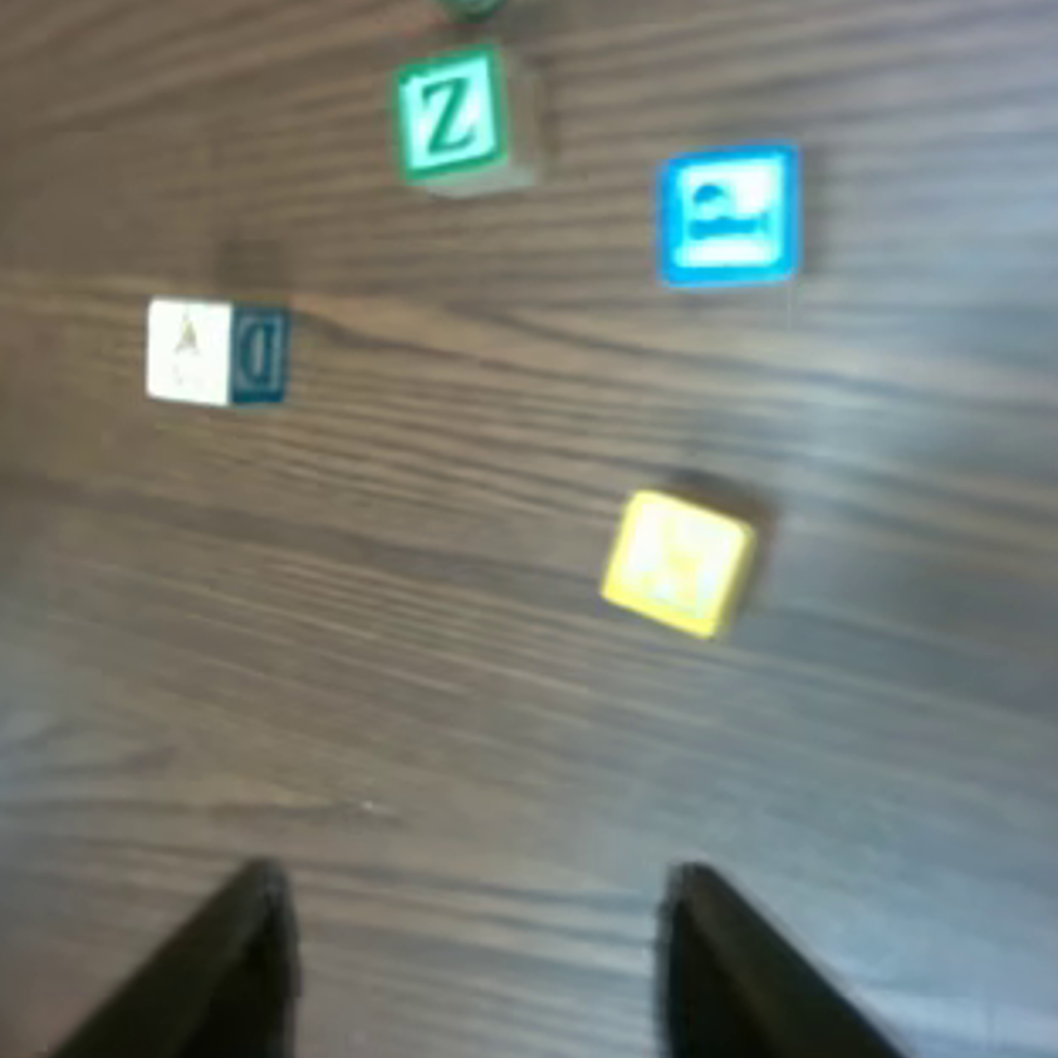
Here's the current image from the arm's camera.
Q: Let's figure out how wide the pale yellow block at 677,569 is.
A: Around 0.032 metres.
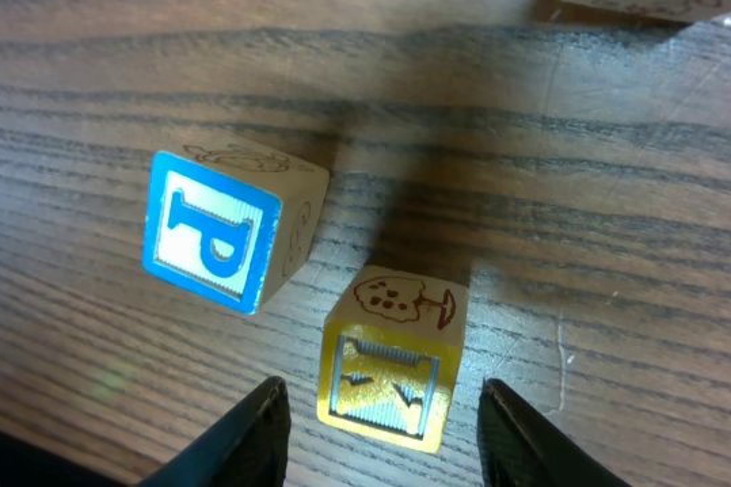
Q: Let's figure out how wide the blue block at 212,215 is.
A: Around 0.029 metres.
